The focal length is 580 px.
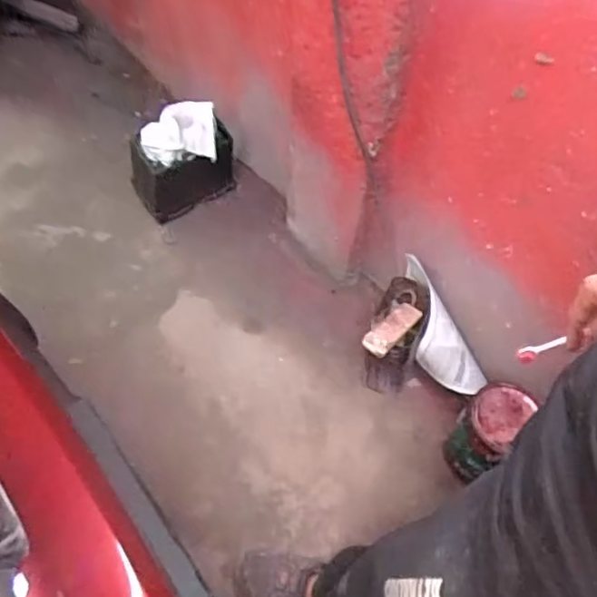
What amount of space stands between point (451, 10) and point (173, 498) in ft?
3.41

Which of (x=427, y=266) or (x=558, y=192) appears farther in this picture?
(x=427, y=266)

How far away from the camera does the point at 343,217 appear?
1325mm

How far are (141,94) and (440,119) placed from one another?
1.01 m

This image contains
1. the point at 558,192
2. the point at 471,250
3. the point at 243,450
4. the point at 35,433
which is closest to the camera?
the point at 35,433

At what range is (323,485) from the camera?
4.128ft

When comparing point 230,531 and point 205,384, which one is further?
point 205,384

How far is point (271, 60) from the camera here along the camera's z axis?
4.292 ft

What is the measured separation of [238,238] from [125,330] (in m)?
0.39

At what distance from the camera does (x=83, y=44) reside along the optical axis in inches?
71.15

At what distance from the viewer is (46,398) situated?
2.453ft

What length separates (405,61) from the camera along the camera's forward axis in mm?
963

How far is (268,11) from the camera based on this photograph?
3.923ft

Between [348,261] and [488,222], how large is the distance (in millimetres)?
399

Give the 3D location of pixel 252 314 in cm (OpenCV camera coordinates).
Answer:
(-11.6, 4.0, 147.0)

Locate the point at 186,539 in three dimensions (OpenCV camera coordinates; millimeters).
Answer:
(-228, 489, 1180)

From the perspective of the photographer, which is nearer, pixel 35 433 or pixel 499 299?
pixel 35 433

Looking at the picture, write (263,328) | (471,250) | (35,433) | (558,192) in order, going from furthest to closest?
(263,328) → (471,250) → (558,192) → (35,433)

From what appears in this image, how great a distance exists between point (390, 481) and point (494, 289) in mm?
474

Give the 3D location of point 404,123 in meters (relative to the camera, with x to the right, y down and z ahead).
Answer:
(0.194, -0.320, 1.064)

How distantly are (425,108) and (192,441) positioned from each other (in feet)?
2.75

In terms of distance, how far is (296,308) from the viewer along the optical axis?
57.54 inches

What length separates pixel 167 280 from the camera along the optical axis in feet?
4.93
